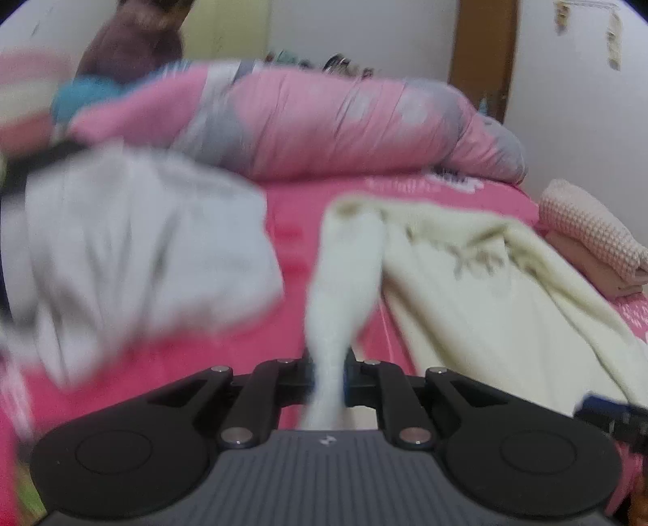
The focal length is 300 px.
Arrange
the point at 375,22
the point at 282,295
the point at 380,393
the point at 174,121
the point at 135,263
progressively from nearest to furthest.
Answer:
the point at 380,393
the point at 135,263
the point at 282,295
the point at 174,121
the point at 375,22

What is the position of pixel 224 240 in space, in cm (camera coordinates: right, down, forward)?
(-12.2, -4.4, 34.2)

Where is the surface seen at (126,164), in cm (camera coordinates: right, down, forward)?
(-23.7, -13.3, 27.9)

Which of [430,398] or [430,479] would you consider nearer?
[430,479]

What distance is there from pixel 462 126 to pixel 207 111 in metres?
0.711

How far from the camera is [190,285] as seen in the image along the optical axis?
10.82 inches

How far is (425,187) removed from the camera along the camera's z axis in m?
0.708

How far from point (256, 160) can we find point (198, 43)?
182.1cm

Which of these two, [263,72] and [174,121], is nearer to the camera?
[174,121]

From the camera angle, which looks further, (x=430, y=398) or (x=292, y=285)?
(x=292, y=285)

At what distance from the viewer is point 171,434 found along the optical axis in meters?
0.057

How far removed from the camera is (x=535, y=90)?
1.289 m

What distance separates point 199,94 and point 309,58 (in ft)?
6.841

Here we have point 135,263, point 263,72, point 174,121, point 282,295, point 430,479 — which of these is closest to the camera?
point 430,479

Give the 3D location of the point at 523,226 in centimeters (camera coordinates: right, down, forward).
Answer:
(35.0, -9.2, 45.1)

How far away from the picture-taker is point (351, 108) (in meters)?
0.603

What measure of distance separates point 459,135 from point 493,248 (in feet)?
1.729

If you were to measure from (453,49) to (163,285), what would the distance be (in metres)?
2.971

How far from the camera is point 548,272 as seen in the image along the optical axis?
15.25 inches

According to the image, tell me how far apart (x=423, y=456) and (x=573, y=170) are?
1849mm

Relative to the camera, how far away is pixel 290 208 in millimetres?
539

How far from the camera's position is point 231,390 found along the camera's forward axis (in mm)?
90

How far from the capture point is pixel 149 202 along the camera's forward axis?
30.7 cm
